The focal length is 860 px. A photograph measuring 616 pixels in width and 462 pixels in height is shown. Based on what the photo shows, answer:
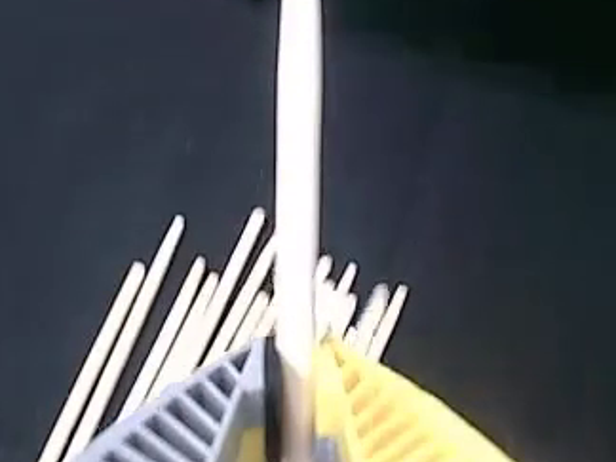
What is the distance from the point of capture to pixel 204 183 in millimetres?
369

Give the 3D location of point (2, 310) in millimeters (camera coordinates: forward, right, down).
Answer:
(343, -120, 31)

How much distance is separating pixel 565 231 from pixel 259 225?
0.130 meters

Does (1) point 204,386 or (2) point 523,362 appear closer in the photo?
(1) point 204,386

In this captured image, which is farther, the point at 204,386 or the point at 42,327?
the point at 42,327

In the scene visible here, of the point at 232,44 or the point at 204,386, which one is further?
the point at 232,44

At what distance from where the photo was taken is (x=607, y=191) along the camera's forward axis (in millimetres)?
373

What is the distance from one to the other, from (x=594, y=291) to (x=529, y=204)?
45 mm

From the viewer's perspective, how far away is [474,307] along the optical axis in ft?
1.148

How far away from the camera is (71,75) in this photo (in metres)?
0.388

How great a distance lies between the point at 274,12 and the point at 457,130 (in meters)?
0.104

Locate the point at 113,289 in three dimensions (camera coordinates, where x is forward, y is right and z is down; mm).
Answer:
(348, -78, 24)

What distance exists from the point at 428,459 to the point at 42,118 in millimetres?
316

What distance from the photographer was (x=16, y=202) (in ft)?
1.188

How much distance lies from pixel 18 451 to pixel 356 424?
0.245 m

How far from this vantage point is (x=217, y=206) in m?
0.365

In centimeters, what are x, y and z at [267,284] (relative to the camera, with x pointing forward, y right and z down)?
(35.3, -1.7, 2.2)

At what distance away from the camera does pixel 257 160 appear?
0.374 metres

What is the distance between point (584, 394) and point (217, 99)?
0.198 meters

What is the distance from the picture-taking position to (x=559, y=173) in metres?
0.376

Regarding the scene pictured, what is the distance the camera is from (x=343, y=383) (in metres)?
0.120
